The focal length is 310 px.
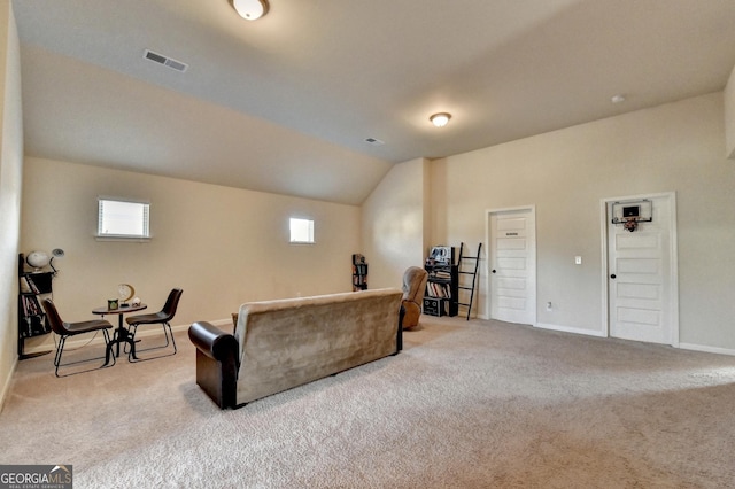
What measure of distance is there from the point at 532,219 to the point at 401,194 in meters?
2.78

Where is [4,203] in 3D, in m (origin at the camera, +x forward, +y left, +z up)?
(2.60, 3.00, 0.34)

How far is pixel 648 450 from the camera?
207cm

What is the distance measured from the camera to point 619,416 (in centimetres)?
251

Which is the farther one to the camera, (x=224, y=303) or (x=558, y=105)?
(x=224, y=303)

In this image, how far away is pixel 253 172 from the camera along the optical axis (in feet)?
19.0

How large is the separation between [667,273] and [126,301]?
725 cm

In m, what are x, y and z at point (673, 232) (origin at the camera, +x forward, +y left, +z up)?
(4.30, -4.18, 0.16)

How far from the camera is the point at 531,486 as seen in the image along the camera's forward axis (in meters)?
1.75

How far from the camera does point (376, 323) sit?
11.9 feet

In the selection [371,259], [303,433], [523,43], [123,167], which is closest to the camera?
[303,433]

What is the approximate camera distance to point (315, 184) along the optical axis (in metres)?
6.76

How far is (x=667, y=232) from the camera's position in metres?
4.37

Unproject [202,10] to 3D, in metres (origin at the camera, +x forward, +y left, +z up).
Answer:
(2.61, 1.37, 1.94)

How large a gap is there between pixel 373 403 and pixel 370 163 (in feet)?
17.4

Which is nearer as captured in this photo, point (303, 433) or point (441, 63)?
point (303, 433)

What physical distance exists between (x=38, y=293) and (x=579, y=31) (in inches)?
259

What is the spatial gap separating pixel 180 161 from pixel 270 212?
1910 millimetres

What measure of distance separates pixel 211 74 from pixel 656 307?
6.55m

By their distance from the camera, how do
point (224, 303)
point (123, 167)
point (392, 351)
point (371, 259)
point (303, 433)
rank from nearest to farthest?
point (303, 433), point (392, 351), point (123, 167), point (224, 303), point (371, 259)

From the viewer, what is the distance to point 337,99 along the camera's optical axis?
165 inches

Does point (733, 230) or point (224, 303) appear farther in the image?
point (224, 303)

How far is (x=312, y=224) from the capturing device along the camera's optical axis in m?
7.27
